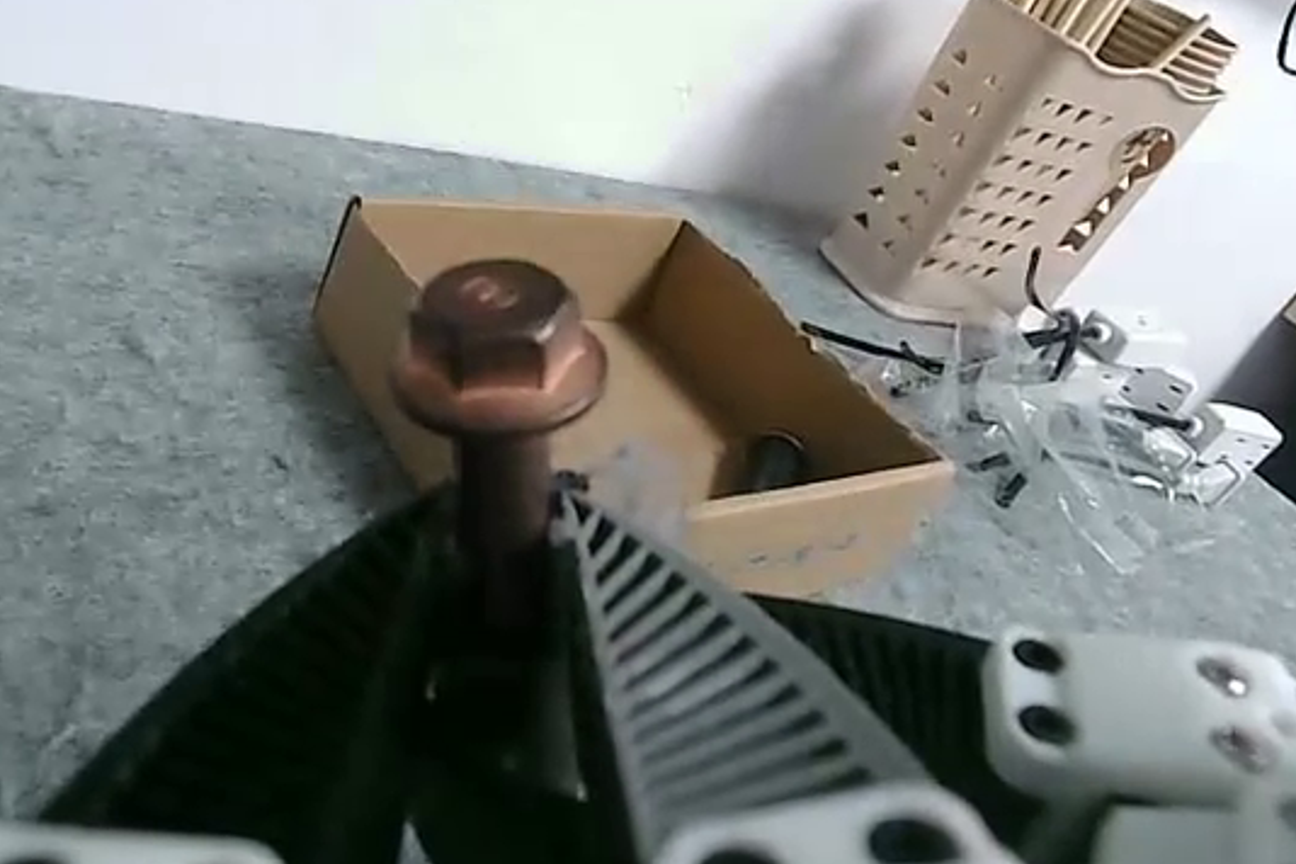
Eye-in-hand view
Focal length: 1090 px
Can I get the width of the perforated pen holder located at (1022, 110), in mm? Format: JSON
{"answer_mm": 130}
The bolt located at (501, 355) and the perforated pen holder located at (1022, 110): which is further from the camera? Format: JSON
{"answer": "perforated pen holder"}
